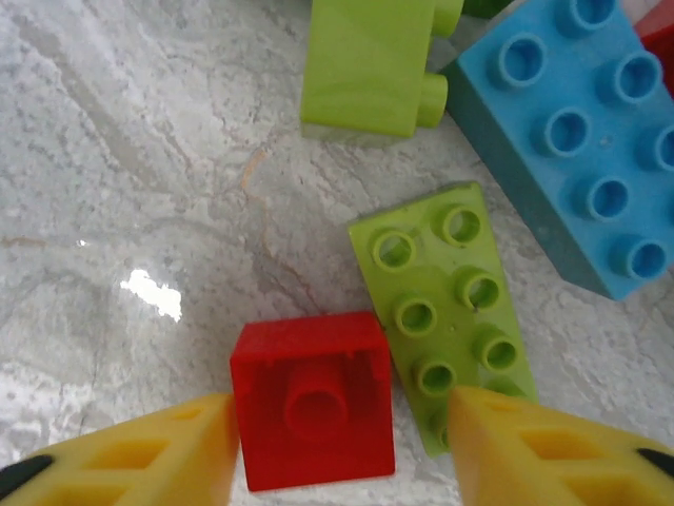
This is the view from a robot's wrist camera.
The actual distance between the red lego at pixel x=313, y=399 and point x=520, y=58 is close to 8.0 centimetres.
From where the picture was taken, the red lego at pixel x=313, y=399 is about 8.6 centimetres away.
Checking point x=463, y=61 against point x=16, y=444, the one with less depth is point x=463, y=61.
Between point x=310, y=225 and point x=520, y=58, the greater distance from the camera belongs to point x=310, y=225.
Relative to the camera, point x=639, y=104 sits at a depth of 7.9 centimetres.
By my estimate, point x=387, y=388 is 8.5 centimetres from the camera.
The image puts point x=445, y=333 at a depth of 9.8 centimetres.
The straight-line distance between point x=463, y=61 and point x=310, y=225 is 4.8 centimetres.
